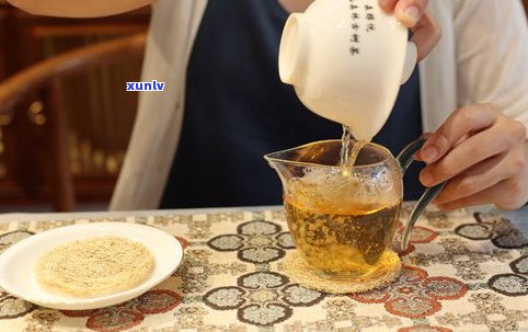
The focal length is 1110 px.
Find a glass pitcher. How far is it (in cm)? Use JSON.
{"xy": [345, 205], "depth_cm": 73.5}
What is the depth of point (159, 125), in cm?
103.0
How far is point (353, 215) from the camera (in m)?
0.731
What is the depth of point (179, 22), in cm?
100.9
